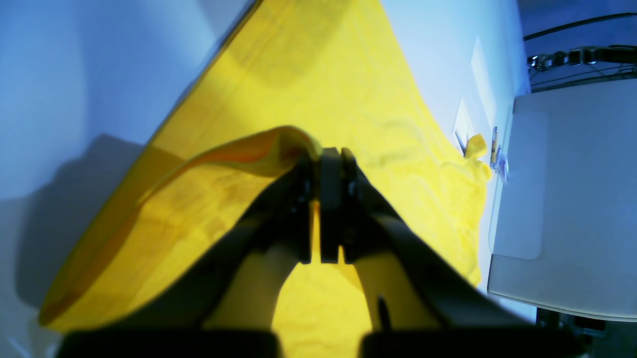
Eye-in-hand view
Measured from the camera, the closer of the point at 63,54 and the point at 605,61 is the point at 63,54.
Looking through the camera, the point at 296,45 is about 23 cm away.
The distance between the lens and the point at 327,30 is 26 cm.
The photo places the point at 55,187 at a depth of 12 cm.
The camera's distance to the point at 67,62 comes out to 12 cm.
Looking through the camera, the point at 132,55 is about 14 cm away.
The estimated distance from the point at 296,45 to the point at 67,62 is 16 cm.
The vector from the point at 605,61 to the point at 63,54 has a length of 160 cm.
